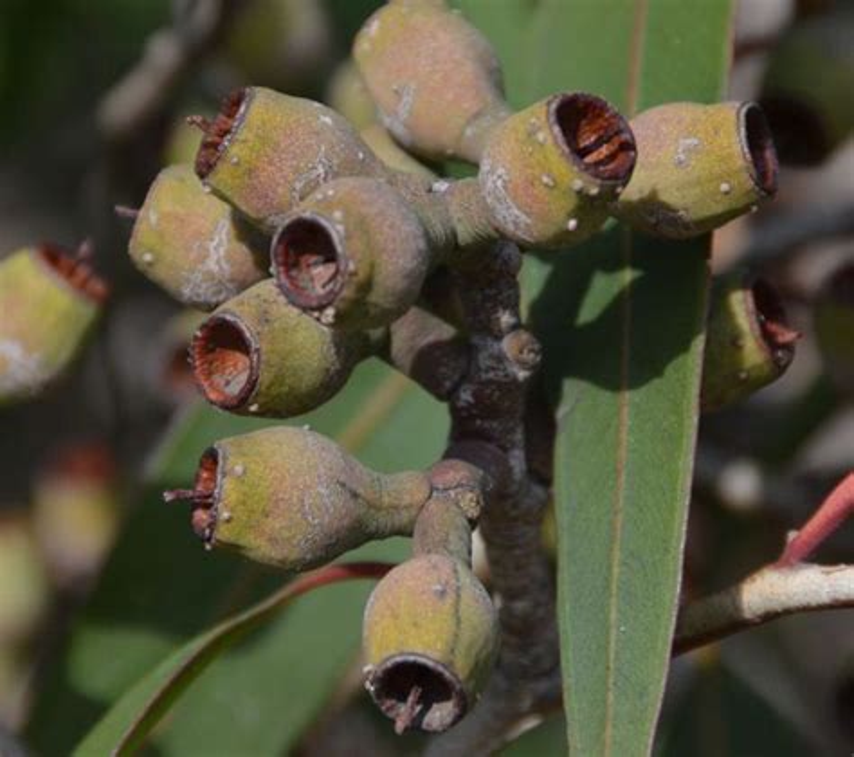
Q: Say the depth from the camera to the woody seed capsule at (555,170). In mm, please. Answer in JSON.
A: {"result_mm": 243}
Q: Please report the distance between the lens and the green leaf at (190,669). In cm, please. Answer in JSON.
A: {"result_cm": 29.0}
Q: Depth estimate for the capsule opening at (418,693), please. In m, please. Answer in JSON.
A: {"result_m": 0.238}
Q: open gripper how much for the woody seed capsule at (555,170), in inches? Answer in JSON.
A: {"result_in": 0.5}
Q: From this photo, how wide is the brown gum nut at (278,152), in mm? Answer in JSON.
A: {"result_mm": 11}
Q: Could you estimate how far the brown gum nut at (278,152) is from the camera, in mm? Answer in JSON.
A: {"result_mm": 247}
